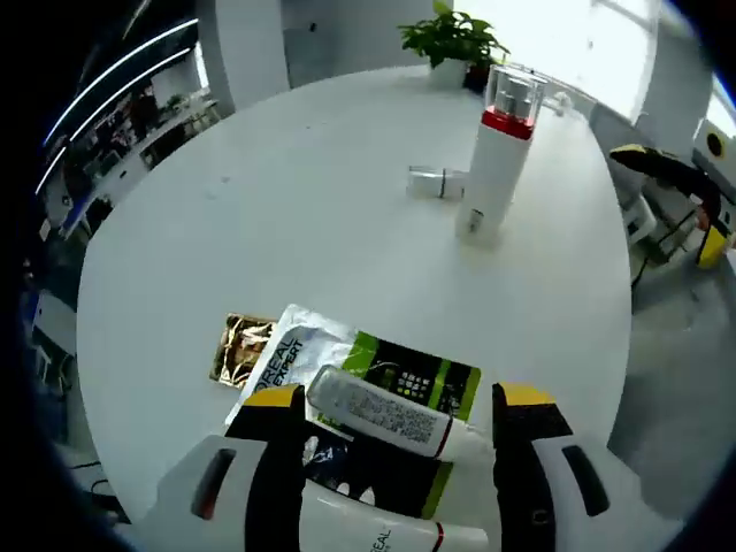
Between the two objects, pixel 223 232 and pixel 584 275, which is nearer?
pixel 584 275

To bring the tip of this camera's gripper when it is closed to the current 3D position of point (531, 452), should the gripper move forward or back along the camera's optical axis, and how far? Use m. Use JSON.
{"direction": "back", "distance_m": 0.068}

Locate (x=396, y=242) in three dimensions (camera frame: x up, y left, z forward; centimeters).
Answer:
(4.0, -0.4, 23.2)

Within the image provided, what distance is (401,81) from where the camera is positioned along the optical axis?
706mm

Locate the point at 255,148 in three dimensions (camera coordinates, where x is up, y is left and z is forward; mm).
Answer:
(263, 267, 369)

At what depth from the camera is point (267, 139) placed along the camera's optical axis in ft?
1.280

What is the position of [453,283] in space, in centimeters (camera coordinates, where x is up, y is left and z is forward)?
(0.0, -5.3, 20.7)

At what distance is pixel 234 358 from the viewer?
0.534 ft

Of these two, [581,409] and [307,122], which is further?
[307,122]

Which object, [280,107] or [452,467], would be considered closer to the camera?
[452,467]

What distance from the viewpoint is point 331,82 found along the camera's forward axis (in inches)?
28.84

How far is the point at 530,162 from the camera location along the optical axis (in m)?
0.346

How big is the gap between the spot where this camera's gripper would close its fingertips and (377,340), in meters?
0.053

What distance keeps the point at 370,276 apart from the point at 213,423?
191 millimetres

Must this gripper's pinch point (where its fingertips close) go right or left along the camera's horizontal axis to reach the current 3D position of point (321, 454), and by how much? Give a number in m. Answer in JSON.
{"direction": "left", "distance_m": 0.044}

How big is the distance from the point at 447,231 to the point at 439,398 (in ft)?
0.525

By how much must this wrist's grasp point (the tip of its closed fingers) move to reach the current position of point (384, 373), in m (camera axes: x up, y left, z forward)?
(-0.012, 0.003, 0.039)

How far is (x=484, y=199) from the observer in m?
0.181

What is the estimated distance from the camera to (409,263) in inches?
8.56

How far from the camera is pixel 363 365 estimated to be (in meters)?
0.166

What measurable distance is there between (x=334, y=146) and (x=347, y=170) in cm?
9.1

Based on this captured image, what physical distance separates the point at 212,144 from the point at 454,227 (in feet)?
2.155

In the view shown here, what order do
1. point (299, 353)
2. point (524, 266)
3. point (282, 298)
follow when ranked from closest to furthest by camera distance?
point (299, 353) → point (282, 298) → point (524, 266)

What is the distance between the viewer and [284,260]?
0.718ft

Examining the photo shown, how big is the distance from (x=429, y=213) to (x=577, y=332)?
0.198 metres

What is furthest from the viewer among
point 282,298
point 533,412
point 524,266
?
point 524,266

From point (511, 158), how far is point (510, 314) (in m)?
0.127
